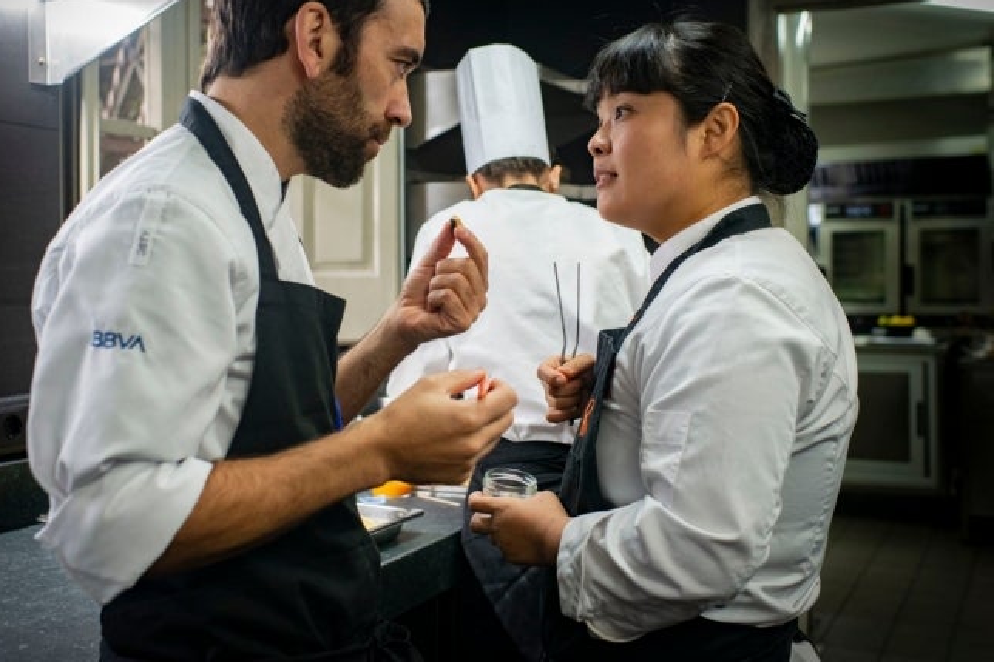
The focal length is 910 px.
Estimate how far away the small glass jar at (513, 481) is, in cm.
146.6
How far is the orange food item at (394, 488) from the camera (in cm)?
210.7
